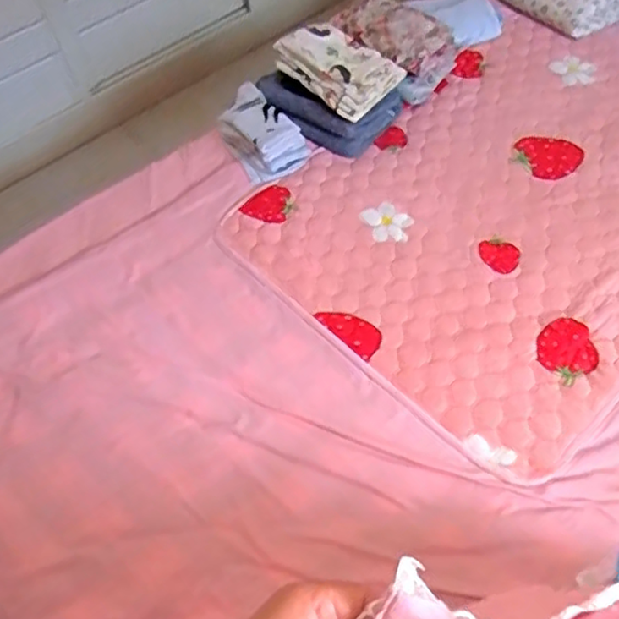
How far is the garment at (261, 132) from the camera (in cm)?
119.4
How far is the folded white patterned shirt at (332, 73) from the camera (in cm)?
118.6
